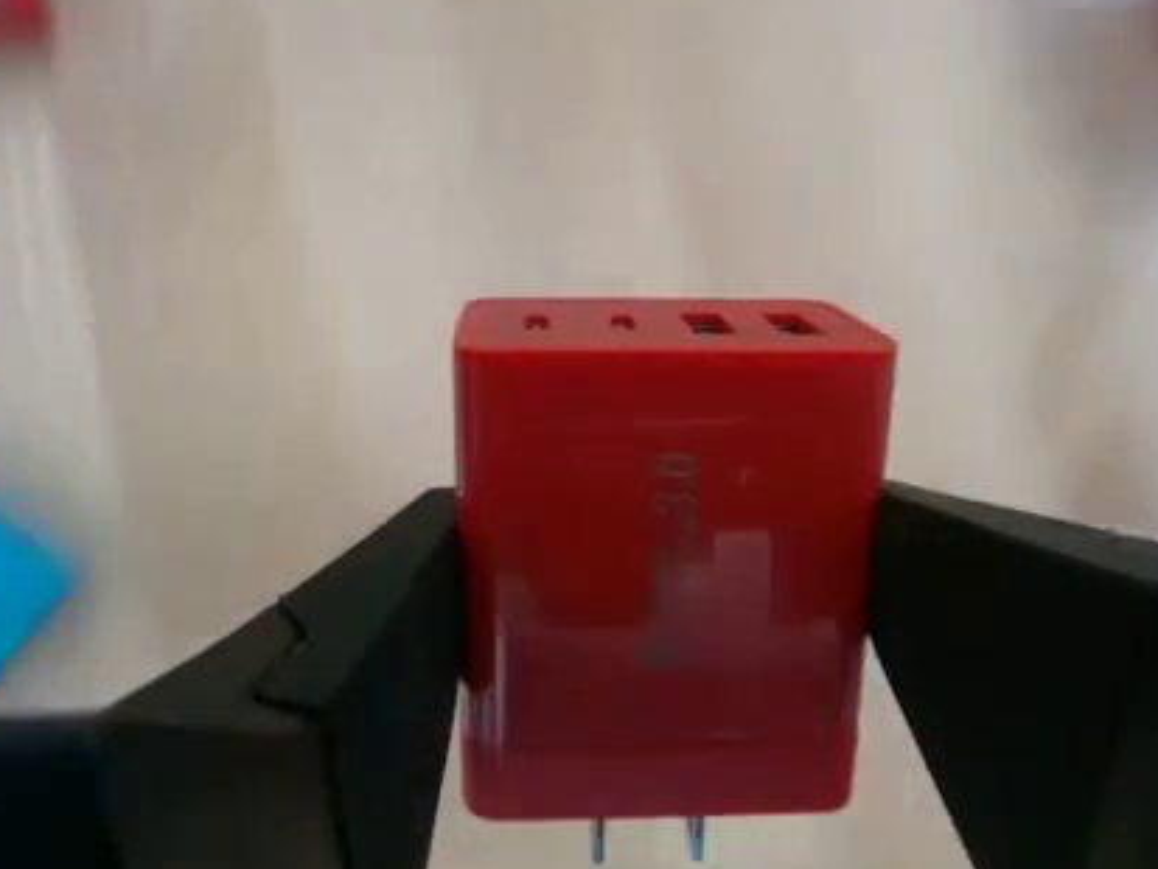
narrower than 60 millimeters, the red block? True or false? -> true
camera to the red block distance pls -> 93 millimeters from the camera.
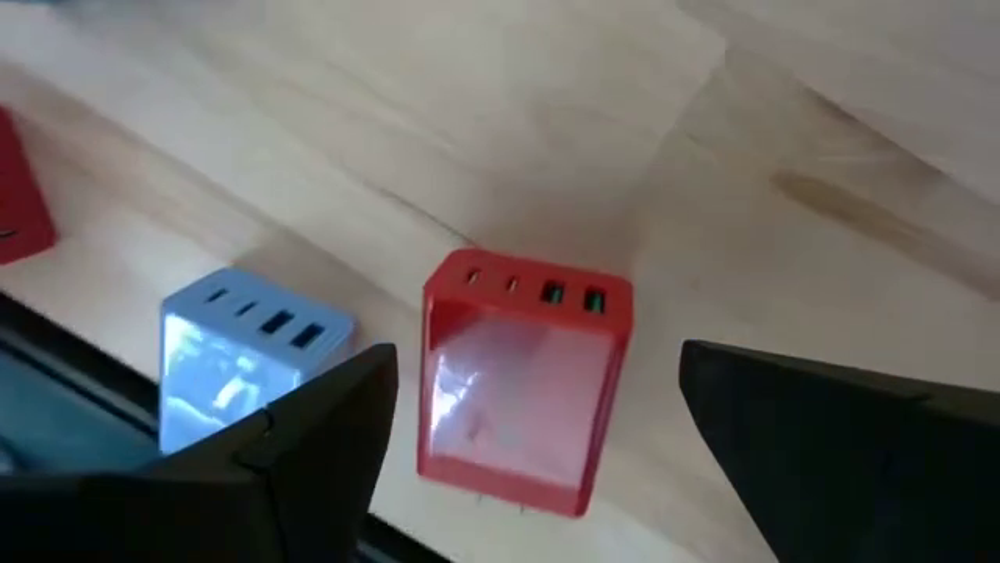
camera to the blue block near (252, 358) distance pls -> 130 millimeters from the camera.
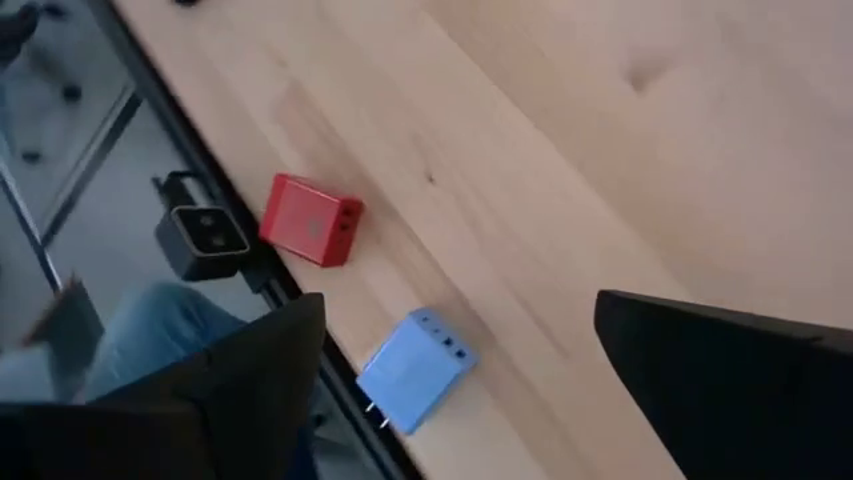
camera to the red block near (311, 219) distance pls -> 270 millimeters from the camera.
